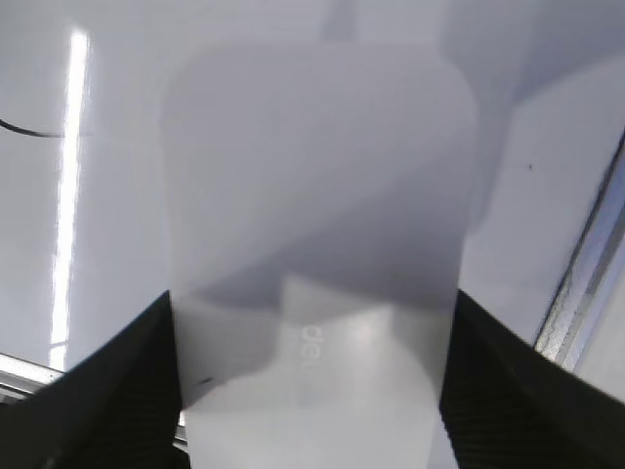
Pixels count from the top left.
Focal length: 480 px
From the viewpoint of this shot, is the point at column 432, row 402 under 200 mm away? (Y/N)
Y.

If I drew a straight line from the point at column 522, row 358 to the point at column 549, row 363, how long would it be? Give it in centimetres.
0.4 cm.

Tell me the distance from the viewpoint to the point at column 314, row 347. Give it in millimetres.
103 mm.

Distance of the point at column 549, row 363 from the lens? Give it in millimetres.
84 mm.

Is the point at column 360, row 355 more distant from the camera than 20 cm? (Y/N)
N.

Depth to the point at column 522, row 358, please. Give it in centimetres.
8.5 cm.

